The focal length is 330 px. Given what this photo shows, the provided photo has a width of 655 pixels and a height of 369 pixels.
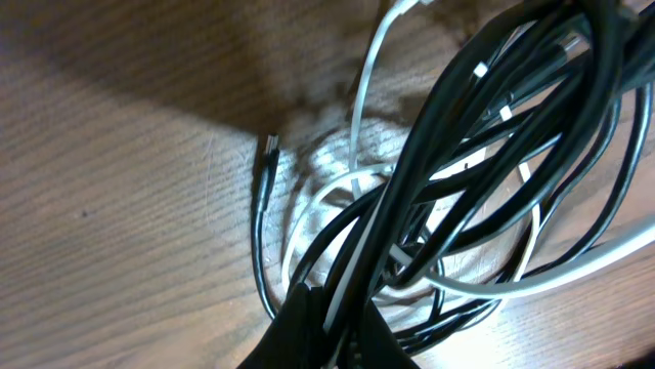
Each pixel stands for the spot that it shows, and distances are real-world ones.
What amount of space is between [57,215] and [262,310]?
98mm

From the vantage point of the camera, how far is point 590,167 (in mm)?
147

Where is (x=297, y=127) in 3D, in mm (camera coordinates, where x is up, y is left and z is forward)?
(22, 13, 127)

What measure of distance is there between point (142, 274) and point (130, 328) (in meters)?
0.04

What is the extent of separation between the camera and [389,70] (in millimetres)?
122

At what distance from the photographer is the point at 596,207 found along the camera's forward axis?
0.552 ft

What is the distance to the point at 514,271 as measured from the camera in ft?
0.58

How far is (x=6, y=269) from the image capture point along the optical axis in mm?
139

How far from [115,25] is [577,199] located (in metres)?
0.21

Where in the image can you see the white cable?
(365, 92)

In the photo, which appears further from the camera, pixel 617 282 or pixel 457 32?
pixel 617 282

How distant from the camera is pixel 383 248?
0.247ft

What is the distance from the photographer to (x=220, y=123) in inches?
4.83

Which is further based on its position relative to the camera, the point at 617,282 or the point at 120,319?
the point at 617,282

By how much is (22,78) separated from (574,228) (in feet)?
0.81

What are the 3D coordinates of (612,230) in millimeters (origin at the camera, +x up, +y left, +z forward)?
(-24, -152, 177)

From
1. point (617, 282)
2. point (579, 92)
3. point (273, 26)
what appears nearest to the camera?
point (579, 92)

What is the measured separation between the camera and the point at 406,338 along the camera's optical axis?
186 millimetres
